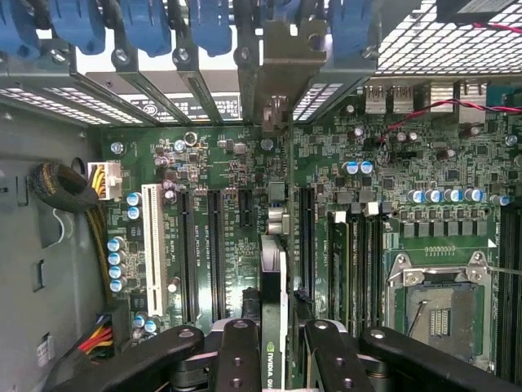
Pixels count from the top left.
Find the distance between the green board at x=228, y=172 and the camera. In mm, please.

217 mm

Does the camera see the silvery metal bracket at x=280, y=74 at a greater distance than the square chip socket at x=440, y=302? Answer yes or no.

no

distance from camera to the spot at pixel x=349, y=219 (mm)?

209 mm

